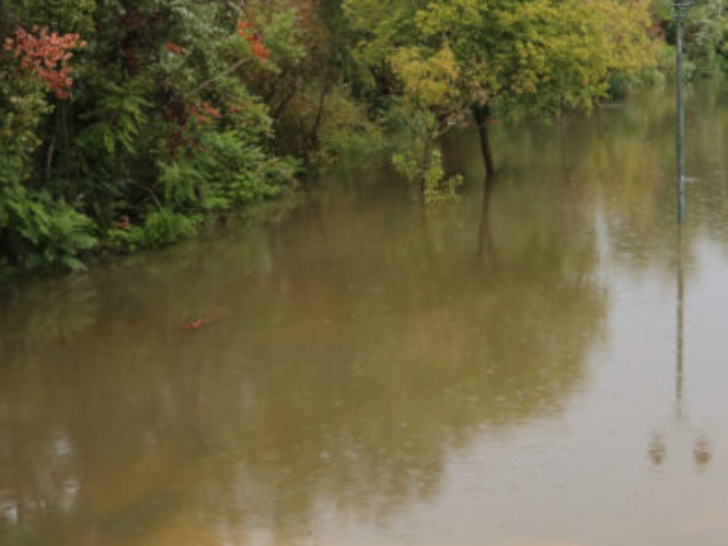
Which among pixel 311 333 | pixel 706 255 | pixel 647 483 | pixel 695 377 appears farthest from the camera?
pixel 706 255

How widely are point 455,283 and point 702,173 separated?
1540 cm

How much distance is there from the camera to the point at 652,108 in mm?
59509

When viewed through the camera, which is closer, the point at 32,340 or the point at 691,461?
the point at 691,461

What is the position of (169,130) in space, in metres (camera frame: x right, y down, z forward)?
(-4.33, -3.22, 29.11)

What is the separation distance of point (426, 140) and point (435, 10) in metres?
3.85

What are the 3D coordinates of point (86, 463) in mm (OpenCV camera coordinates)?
(-3420, 2376, 16104)

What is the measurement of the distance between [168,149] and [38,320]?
751 centimetres

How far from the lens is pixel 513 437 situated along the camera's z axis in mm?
16122

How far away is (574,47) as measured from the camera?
110ft

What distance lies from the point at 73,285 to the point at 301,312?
5394mm

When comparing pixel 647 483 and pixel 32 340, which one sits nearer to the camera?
pixel 647 483

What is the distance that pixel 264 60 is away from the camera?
30398mm

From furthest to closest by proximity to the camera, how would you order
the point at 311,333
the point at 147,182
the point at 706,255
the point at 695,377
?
the point at 147,182 → the point at 706,255 → the point at 311,333 → the point at 695,377

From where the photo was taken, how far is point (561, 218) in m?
30.9

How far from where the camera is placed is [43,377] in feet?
64.6

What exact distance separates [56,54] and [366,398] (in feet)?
26.5

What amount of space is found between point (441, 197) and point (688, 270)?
32.8 feet

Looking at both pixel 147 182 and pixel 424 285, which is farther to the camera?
pixel 147 182

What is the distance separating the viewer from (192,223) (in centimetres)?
2950

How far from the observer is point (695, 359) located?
18.7 meters

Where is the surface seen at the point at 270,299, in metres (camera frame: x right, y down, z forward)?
(-1.70, 0.50, 23.59)

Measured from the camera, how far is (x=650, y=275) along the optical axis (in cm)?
2422
